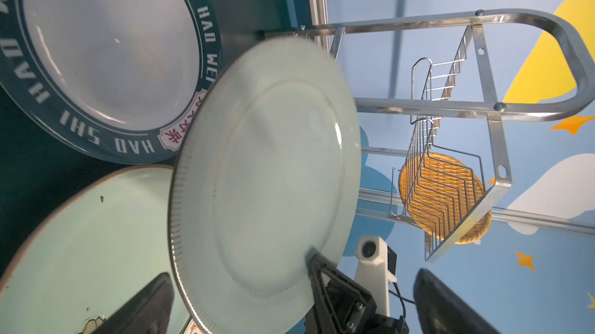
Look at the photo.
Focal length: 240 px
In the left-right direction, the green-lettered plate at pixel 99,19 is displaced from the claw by 144 mm left.
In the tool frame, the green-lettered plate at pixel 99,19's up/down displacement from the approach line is 82 mm up.
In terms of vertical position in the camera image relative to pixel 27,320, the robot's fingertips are further up.
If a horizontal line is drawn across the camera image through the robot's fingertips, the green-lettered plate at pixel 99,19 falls above it.
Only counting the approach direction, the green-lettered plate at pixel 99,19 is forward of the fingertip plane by 131 mm.
